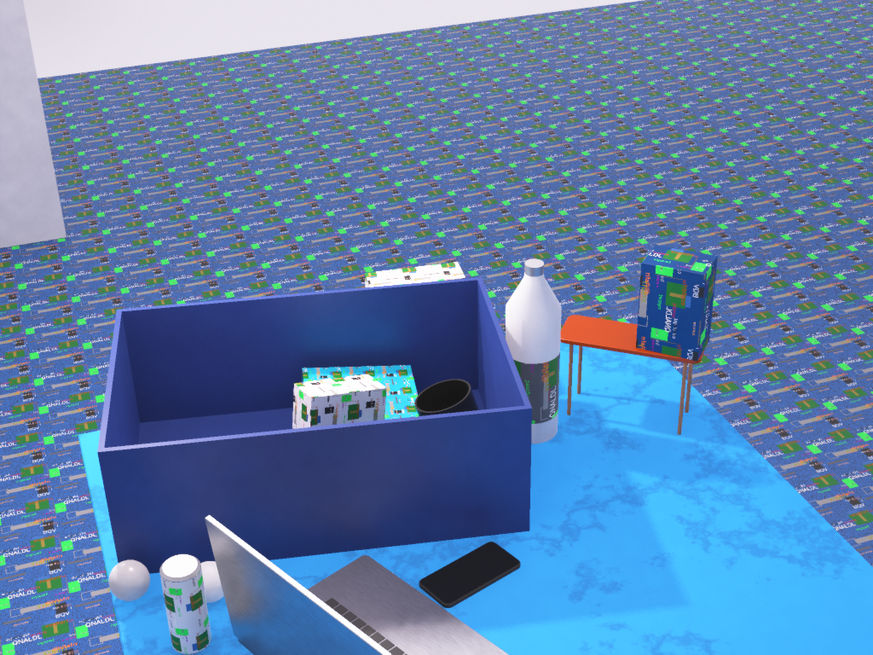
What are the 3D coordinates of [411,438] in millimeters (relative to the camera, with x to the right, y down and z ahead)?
(-35, 156, 1811)

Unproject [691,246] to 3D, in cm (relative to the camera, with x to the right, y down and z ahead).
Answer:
(87.8, -27.7, 443.5)

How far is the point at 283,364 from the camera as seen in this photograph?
7.137 feet

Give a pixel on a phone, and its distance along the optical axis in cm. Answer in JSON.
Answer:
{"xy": [469, 574], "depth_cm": 183.3}

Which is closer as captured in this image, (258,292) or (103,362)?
(103,362)

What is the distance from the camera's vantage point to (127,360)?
6.883 feet

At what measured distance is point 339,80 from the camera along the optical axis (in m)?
5.98

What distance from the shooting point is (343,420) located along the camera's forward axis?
1.94 m

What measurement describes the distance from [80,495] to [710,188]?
8.730ft

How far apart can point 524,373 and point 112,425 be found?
643 millimetres

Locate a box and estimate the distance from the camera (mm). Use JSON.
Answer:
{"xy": [676, 302], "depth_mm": 2011}

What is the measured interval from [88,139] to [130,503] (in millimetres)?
3901

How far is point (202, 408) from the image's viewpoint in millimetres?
2195

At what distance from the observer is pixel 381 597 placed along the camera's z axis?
5.873ft

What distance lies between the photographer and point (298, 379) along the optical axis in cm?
219.4

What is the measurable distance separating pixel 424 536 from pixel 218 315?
1.694ft

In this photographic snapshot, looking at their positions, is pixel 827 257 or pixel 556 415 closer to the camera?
pixel 556 415

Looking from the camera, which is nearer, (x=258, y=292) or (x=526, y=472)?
(x=526, y=472)

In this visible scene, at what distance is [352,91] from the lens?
19.189 ft
